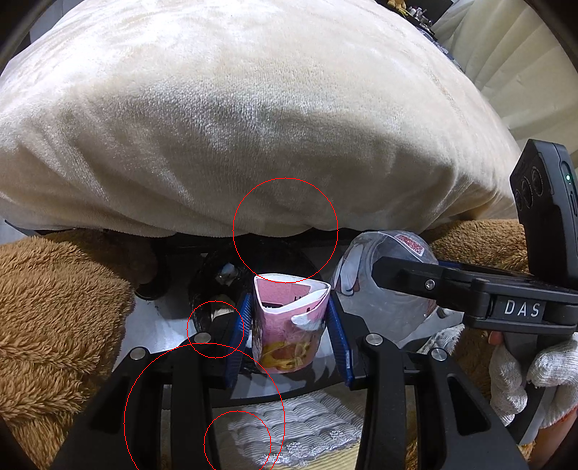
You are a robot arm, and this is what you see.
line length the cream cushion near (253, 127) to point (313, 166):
0.047 m
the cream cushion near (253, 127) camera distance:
0.098 m
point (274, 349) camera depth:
0.105 m
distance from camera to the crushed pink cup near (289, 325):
0.096 m
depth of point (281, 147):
0.112 m
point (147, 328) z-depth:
0.410 m
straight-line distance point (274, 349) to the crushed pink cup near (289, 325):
0.021 m
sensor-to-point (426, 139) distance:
0.133 m
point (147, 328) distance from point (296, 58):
0.548 m
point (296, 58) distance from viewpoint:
0.091 m
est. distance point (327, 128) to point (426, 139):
0.087 m
